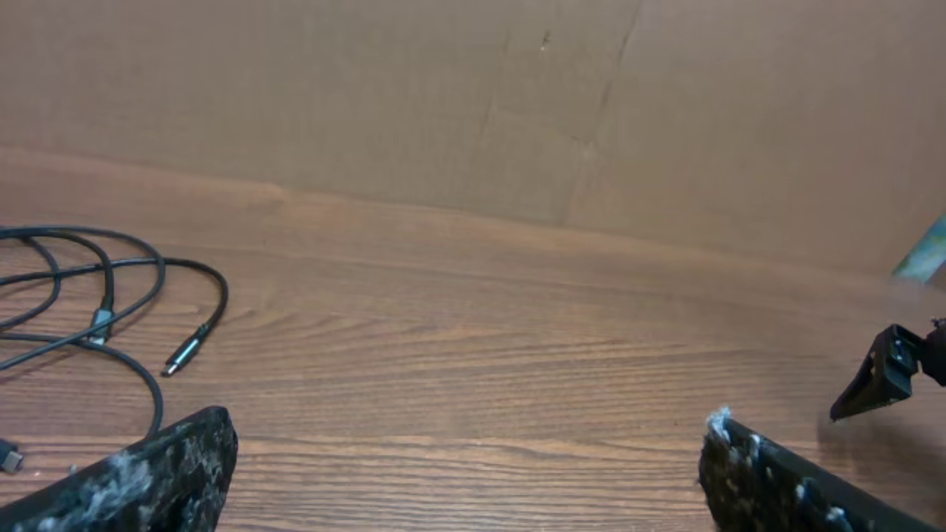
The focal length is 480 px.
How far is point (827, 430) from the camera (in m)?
0.416
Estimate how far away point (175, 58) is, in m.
0.498
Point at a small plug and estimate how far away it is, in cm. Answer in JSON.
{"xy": [188, 349], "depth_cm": 31.3}
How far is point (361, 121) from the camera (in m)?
0.565
